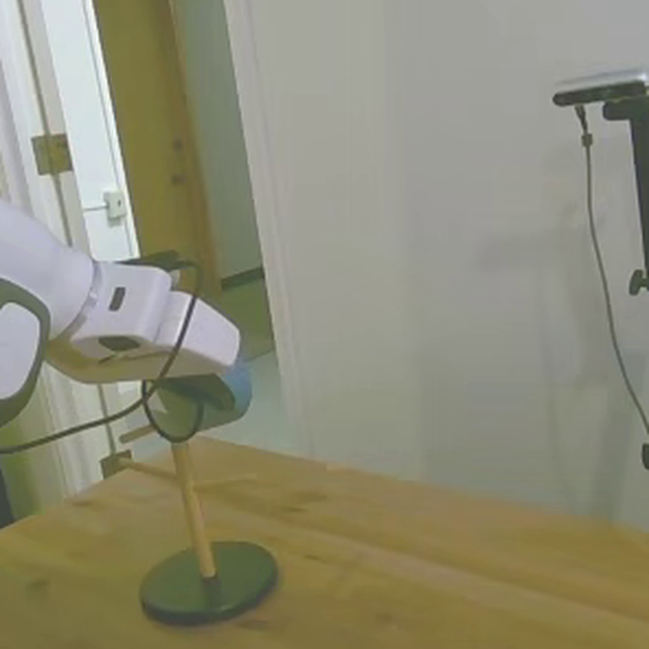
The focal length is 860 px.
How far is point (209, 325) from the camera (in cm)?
70.6
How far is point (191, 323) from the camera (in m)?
0.69
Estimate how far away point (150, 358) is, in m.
0.74
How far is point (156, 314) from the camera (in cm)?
67.5
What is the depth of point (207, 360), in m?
0.72
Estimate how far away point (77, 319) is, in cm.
67.6
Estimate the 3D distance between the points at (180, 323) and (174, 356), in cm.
4.8
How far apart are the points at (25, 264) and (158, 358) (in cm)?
15.0
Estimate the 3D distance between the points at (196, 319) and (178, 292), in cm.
2.6
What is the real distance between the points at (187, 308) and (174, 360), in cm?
6.2
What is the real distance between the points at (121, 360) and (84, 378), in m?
0.08
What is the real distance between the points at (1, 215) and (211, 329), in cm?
18.3
